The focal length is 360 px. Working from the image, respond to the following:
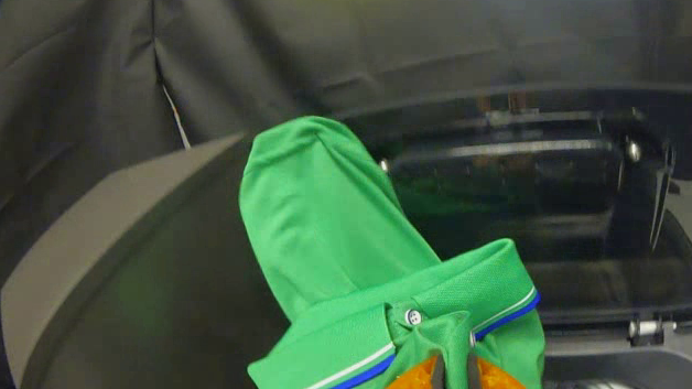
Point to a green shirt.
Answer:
[333,249]

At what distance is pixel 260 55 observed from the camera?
852 mm

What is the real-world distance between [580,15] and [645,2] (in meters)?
0.15

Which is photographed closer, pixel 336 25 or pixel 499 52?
pixel 499 52

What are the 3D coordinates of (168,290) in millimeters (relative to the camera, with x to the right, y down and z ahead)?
(-127, 68, 218)

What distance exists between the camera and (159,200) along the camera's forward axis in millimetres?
235

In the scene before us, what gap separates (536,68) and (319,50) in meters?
0.49

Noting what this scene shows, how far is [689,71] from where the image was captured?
0.44 m

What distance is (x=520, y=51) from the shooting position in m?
0.60

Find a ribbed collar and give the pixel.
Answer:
[410, 320]

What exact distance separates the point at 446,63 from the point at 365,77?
18.9cm

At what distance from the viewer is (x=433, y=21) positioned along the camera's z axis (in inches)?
26.00

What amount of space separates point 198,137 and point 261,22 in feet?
1.34

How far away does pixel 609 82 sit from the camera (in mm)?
541

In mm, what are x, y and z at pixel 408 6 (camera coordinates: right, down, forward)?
(96, -460, 667)

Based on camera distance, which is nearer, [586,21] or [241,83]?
[586,21]

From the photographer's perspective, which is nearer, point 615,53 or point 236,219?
point 236,219

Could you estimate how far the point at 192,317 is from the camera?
0.746ft

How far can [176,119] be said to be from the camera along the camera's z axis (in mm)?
993
